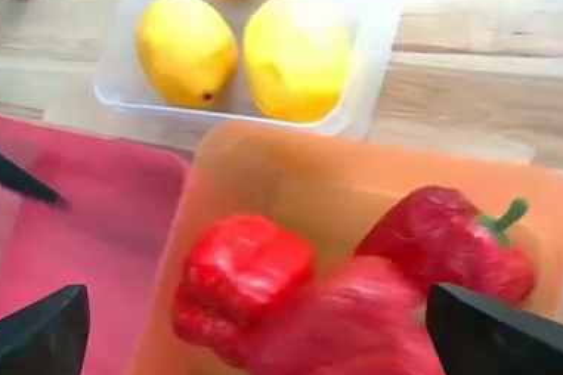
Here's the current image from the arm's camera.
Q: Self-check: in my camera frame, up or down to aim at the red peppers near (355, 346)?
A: Should be down.
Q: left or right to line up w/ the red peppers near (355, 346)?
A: Right, I think.
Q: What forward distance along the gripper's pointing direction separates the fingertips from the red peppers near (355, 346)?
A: About 6.4 centimeters.
